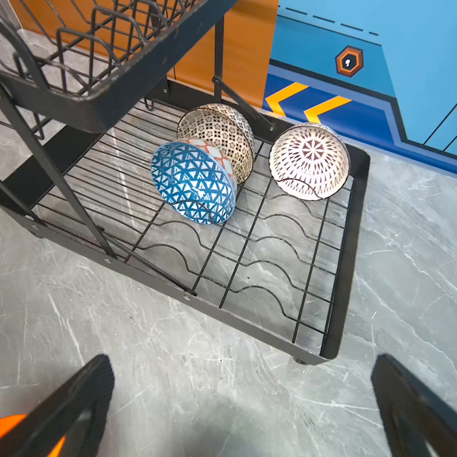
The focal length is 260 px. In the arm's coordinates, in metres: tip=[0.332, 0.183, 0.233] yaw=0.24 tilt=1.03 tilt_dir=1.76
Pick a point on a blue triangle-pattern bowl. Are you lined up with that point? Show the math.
Blue triangle-pattern bowl: pixel (192, 181)
Where the gripper would land, going straight down: (231, 389)
Offset right in the picture: about -0.059 m
Offset up in the picture: about 0.199 m
Picture right, in the arm's axes = (cos(yaw), sin(yaw)) = (cos(0.24), sin(0.24)) = (0.971, 0.238)
Picture up, in the arm's axes = (-sin(yaw), cos(yaw)) = (-0.238, 0.971)
Move = offset right * picture right + offset up * picture up = -0.059 * (0.971, 0.238) + 0.199 * (-0.238, 0.971) = (-0.105, 0.179) m
Goal = tip + move = (0.332, 0.183) + (-0.105, 0.179) = (0.227, 0.362) m
Length of the move = sqrt((-0.105)^2 + 0.179^2) = 0.208 m
Lined up (within 0.02 m)? 0.208 >= 0.02, so no
